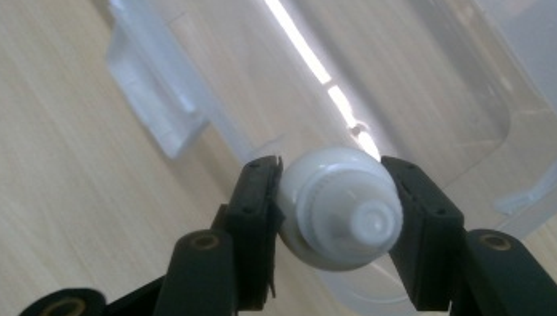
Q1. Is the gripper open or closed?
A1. It is closed around a white object, with the object keeping its fingers apart.

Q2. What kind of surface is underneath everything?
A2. It is a pale surface with a wood-grain look.

Q3. How much extra distance from the camera does the spot at <84, 234> have compared with the small white cap near <341, 209>? (in centimeters)
A3. 17.4 cm

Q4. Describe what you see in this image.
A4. A black two-fingered gripper holds a small white object with a rounded, stepped top, which looks like a bottle or cap. Beneath it is a clear plastic container with a bright reflection on it. The container rests on a light wood-grain surface.

Q5. How far off is the small white cap near <341, 209> from the spot at <503, 37>? (in centimeters)
A5. 26.3 cm

